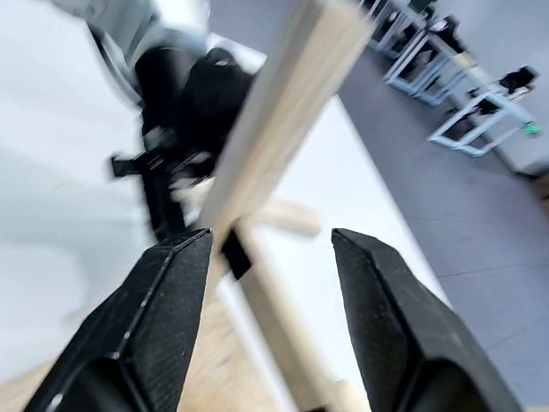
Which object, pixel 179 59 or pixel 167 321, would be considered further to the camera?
pixel 179 59

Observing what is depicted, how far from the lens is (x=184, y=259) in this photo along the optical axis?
7.6 cm

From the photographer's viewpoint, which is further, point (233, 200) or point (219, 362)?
point (219, 362)

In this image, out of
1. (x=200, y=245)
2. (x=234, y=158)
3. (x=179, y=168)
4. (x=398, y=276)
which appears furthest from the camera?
(x=179, y=168)

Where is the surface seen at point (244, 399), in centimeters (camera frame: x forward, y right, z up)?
(20.4, -2.3, -15.0)

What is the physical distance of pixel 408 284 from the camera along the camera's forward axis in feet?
0.20

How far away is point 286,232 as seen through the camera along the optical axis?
363 millimetres

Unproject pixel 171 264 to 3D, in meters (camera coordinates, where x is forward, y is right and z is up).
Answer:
(0.068, -0.026, -0.015)

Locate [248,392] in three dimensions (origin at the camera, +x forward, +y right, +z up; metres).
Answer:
(0.207, -0.021, -0.148)

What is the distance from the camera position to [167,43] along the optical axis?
0.655 feet

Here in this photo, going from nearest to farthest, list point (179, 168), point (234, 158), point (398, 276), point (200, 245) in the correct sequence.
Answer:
point (398, 276)
point (200, 245)
point (234, 158)
point (179, 168)

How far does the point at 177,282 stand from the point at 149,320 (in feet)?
0.05

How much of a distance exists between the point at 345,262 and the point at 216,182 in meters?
0.08

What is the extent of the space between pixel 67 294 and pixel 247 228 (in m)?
0.18

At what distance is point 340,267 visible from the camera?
94 millimetres

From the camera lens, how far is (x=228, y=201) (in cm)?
13.7

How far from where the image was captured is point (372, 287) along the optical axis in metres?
0.07

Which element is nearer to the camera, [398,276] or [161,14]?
[398,276]

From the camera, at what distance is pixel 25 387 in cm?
17.3

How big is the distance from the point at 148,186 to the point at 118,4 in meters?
0.13

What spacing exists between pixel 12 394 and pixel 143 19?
27.2 cm

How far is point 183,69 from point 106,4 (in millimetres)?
76

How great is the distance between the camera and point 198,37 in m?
0.21
